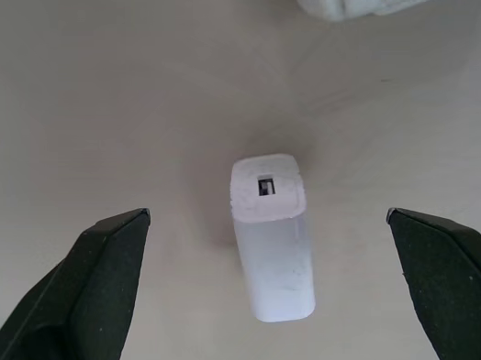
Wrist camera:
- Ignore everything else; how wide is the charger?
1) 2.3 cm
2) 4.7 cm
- 1) 2.3 cm
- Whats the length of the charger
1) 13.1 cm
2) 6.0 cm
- 2) 6.0 cm
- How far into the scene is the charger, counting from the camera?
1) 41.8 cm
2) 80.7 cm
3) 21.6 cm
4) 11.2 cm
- 4) 11.2 cm
